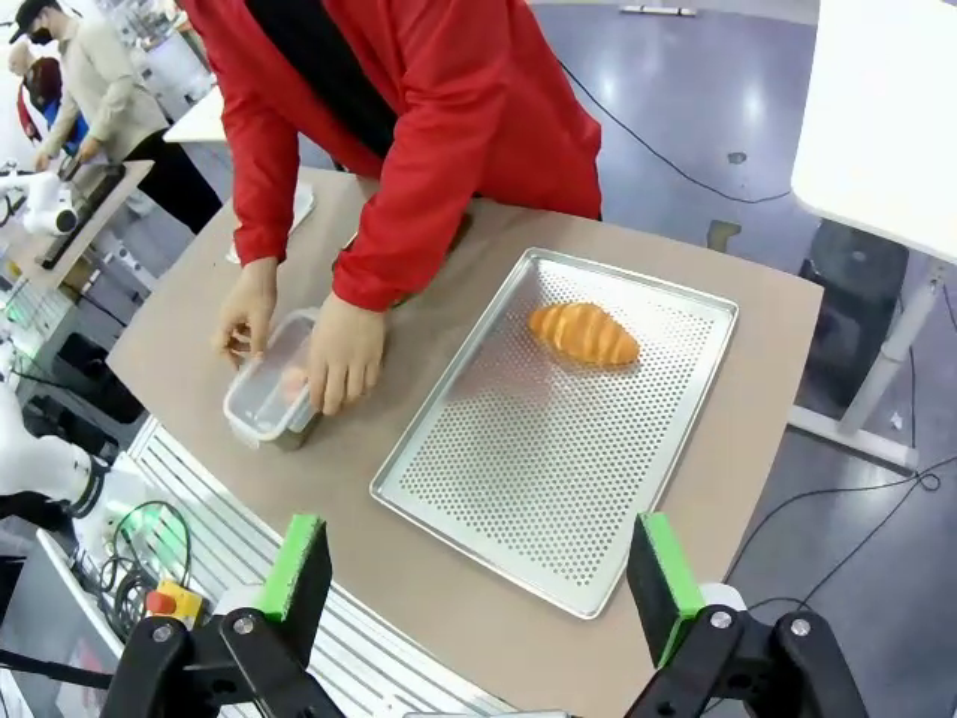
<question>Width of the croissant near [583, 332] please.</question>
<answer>Just about 6.7 centimetres.</answer>
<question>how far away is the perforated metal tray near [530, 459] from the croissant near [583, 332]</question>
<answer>About 15.8 centimetres, straight-line.</answer>
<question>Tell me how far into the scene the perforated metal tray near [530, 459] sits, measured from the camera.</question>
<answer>Close to 60.5 centimetres.</answer>
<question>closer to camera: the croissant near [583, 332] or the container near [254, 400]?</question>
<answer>The croissant is closest.</answer>
